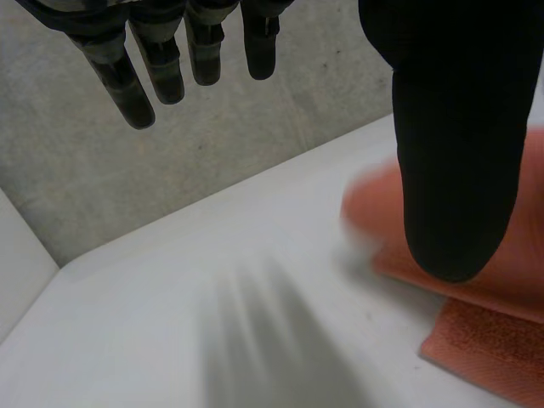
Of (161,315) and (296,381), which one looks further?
(161,315)

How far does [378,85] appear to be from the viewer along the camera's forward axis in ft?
2.425

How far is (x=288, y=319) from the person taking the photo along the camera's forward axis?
28.8 cm

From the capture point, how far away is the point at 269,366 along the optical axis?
25.2 centimetres

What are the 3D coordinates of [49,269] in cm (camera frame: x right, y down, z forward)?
(-41.9, 11.7, 62.2)

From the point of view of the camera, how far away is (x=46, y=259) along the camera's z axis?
0.629 m

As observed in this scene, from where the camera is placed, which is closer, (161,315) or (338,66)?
(161,315)

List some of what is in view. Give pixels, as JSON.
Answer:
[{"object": "towel", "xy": [497, 341]}]

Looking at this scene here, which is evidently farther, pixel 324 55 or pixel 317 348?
pixel 324 55

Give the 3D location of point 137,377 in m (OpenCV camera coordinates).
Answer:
(-0.120, 0.152, 0.293)

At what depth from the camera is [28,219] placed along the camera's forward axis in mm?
635

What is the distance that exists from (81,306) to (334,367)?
0.385 m

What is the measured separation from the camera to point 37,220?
0.641 meters

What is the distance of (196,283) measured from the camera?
401 millimetres

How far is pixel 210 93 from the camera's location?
25.83 inches

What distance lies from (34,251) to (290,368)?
22.82 inches

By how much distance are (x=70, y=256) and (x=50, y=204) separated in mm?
111

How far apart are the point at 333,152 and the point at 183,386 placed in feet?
1.655
